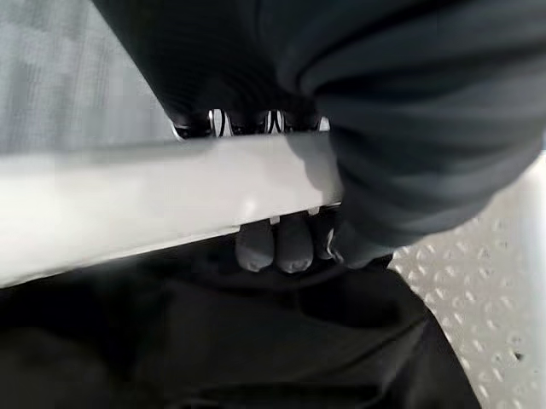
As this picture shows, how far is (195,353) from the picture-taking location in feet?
0.410

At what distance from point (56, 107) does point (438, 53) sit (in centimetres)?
72.8

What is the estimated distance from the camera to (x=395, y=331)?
135mm

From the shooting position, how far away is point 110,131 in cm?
59.7

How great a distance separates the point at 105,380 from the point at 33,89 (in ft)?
2.194

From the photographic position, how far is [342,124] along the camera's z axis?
0.061 meters

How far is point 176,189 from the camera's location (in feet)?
0.246

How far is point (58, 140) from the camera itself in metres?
0.551

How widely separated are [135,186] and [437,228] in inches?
3.20

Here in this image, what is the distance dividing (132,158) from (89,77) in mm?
687

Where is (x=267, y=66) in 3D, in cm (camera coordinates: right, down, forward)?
(-0.3, -3.7, 6.3)

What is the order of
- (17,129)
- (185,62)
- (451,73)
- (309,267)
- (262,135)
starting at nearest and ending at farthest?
(451,73)
(185,62)
(262,135)
(309,267)
(17,129)

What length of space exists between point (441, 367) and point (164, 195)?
0.165 m

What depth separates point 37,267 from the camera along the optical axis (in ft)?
0.228

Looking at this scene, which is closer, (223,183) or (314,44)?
(314,44)

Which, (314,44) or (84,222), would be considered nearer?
(314,44)

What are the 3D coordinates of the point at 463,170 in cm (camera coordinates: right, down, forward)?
(3.6, -1.0, 5.2)

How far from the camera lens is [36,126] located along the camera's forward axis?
20.91 inches

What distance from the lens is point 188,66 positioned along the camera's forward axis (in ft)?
0.212

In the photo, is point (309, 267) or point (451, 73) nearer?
point (451, 73)

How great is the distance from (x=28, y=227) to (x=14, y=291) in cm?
8.0

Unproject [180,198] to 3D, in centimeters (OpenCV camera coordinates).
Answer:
(-2.8, -0.6, 7.6)

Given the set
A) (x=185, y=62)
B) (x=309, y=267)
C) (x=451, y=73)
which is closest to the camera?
(x=451, y=73)
